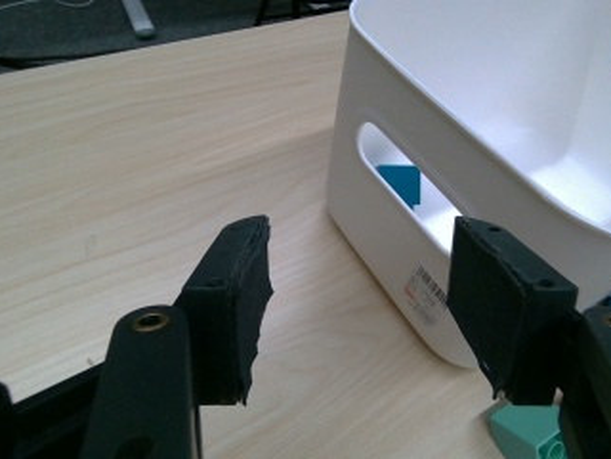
Depth-wise, which is further back, pixel 165,25 or pixel 354,341?
Answer:
The more distant is pixel 165,25.
In this picture, how far from the camera is pixel 428,41? Report lengths in centimeters.
Answer:
Depth: 26.2 centimetres.
What's nearer the camera in this picture, pixel 405,96 or pixel 287,291?
Answer:
pixel 405,96
What's the distance from my viewpoint to pixel 214,121? Report lengths in centimeters.
Answer:
Depth: 36.4 centimetres.
What is the depth value of pixel 180,35? Report lengths in centimeters.
Answer:
Pixel 180,35 sits about 162.1 centimetres away.
